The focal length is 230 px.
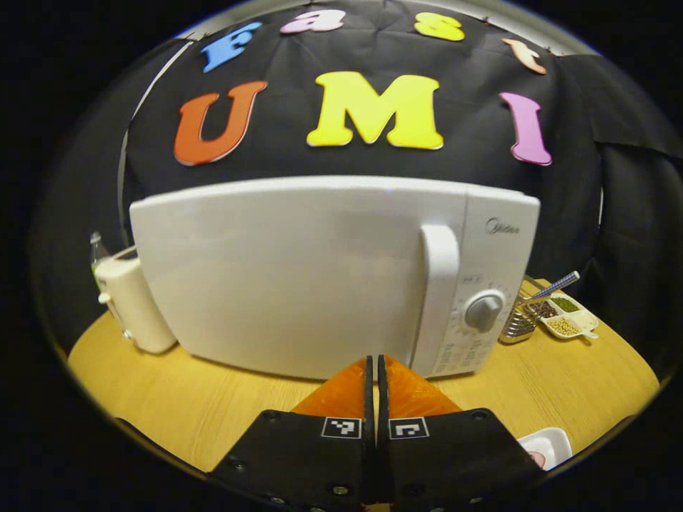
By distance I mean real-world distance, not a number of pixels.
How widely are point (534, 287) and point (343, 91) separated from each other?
66.7 centimetres

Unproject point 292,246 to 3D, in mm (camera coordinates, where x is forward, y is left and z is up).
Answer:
(157, 35, 8)

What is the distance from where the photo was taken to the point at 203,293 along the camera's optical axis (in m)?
0.188

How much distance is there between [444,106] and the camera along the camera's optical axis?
1.475 feet

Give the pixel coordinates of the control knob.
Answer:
(483, 311)

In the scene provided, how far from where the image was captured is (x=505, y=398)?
16.2 cm

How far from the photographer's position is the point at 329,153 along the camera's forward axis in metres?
0.517

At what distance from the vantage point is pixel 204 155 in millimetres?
490

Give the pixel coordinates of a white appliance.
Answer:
(134,306)

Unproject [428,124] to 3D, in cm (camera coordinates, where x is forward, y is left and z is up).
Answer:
(47.4, -21.2, 40.1)

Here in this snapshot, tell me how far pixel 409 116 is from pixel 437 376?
2.108ft

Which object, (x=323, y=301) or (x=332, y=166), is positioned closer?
(x=323, y=301)

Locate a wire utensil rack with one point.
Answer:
(517, 323)

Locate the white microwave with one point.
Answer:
[298, 278]

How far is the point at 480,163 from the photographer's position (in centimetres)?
48.5

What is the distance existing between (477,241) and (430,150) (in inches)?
18.88

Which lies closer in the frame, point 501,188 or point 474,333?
point 474,333

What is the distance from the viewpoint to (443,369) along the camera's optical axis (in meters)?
0.203

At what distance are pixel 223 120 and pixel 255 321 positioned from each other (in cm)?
62.4

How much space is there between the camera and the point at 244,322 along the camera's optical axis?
0.197 meters

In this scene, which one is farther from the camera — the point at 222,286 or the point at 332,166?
the point at 332,166

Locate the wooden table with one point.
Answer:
(212, 405)
